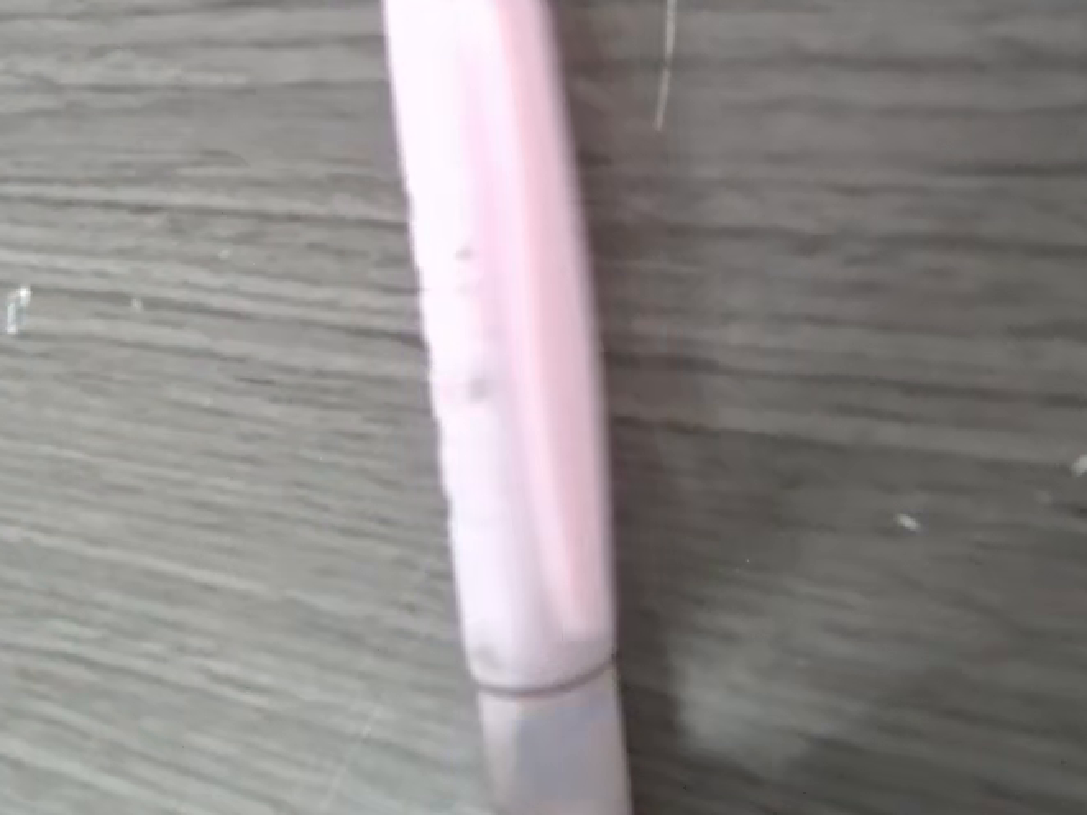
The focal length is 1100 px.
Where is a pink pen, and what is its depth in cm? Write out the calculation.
Location: (463, 30)
Opposite edges: (458, 608), (611, 589)
Span in pixels = √((611 − 458)² + (608 − 589)²) = 154 px
True span ≈ 1.2 cm
Distance from the camera = focal length × true span / span in pixels = 1100 × 1.2 / 154 = 8.6 cm
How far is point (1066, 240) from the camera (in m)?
0.08
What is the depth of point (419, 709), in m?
0.11
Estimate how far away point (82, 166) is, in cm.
11.9
